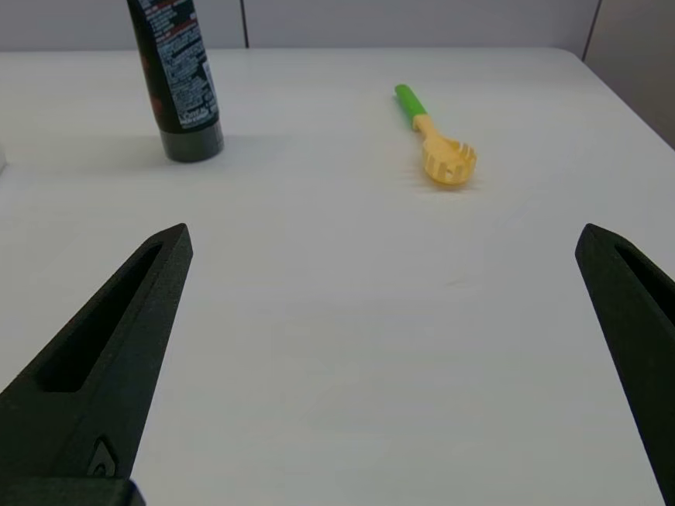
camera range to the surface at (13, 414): 7.2 centimetres
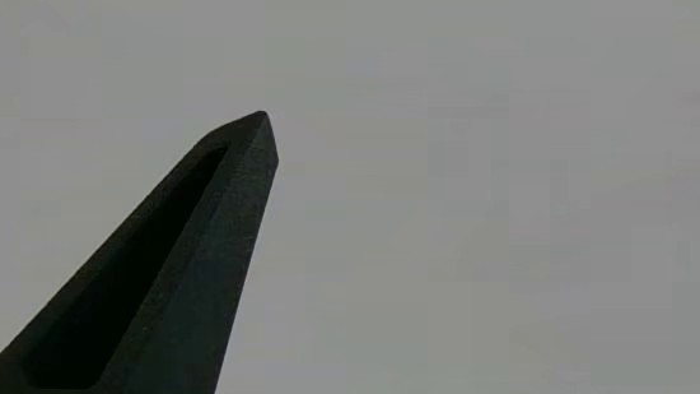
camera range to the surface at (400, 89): 28.6 centimetres
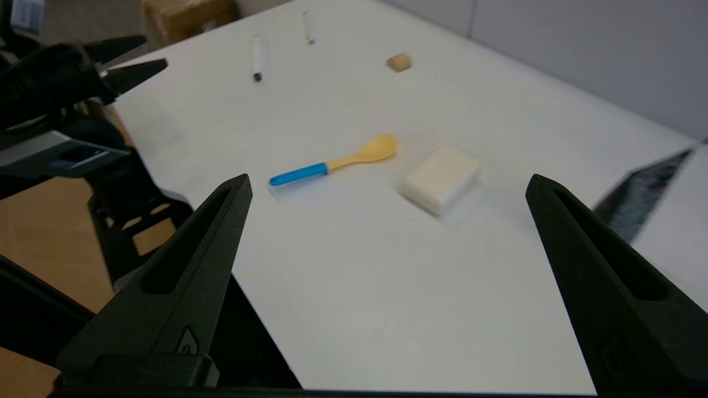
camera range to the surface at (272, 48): 71.0 centimetres
